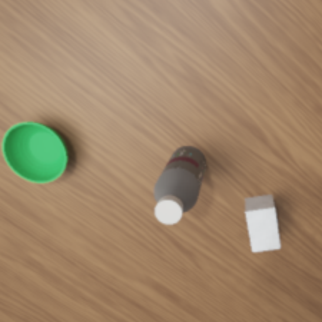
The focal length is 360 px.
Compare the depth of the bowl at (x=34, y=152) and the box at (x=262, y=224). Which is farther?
The bowl.
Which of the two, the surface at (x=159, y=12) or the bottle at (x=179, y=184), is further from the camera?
The surface at (x=159, y=12).
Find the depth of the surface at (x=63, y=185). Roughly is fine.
Roughly 62 cm.
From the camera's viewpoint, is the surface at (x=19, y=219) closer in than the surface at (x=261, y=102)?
No.
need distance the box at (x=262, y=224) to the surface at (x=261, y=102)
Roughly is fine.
Roughly 18 cm.
